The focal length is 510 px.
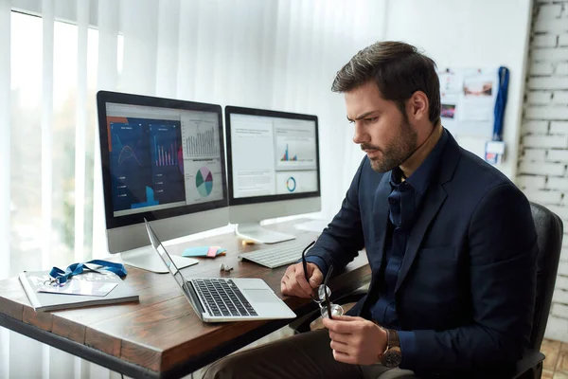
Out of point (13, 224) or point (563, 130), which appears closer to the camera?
point (13, 224)

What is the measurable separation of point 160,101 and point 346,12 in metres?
1.99

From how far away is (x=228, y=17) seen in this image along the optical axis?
2279 mm

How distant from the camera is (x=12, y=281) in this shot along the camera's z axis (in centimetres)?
131

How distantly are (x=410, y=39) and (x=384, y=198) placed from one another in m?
2.33

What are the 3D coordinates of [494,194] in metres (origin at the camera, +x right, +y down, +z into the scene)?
(0.49, 0.01, 1.19)

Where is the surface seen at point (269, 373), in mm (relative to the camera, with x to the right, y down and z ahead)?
(-40, 507, 1408)

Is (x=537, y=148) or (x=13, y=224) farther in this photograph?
(x=537, y=148)

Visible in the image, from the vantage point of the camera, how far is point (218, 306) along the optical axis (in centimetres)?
119

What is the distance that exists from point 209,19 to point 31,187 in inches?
40.5

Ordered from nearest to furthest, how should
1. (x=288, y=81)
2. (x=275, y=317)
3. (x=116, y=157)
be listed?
1. (x=275, y=317)
2. (x=116, y=157)
3. (x=288, y=81)

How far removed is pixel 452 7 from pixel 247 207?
2.19m

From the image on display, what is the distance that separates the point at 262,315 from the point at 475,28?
2.73 m

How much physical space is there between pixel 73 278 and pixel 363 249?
1.02 m

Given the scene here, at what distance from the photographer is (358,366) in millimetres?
1475

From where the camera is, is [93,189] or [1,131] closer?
[1,131]

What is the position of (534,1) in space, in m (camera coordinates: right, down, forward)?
(1.52, -1.14, 3.12)

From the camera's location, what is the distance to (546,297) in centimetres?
132

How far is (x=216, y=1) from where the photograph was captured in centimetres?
221

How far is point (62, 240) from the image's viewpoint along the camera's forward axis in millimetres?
1722

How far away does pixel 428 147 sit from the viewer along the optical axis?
1395mm

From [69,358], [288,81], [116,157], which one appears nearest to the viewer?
[116,157]

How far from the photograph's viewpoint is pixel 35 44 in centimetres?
158
